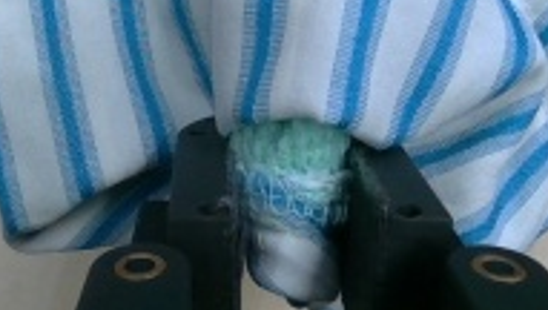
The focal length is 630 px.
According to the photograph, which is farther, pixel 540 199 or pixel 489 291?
pixel 540 199

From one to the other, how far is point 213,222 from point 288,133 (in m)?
0.02

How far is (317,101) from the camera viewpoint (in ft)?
0.29

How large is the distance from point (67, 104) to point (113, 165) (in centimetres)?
1.3

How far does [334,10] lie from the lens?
85mm

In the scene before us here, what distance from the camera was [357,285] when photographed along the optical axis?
87 millimetres

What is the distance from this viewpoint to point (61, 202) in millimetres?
103

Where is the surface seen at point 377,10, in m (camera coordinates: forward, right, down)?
(0.086, 0.014, -0.020)

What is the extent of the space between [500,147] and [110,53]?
6.3 cm

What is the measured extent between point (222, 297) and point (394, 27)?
0.142 ft

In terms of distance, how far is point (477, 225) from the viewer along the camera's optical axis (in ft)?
0.34

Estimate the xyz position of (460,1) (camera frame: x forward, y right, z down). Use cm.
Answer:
(8.8, 2.6, -2.2)

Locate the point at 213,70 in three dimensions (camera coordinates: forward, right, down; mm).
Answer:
(92, -9, -13)

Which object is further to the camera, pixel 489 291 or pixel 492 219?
pixel 492 219

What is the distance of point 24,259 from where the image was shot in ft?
0.69

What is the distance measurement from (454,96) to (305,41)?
2.3cm

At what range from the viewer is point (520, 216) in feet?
0.35

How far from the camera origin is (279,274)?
9.3 cm

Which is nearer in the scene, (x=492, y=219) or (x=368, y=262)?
(x=368, y=262)

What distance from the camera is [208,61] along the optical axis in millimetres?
96

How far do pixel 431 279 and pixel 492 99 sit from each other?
3.1cm
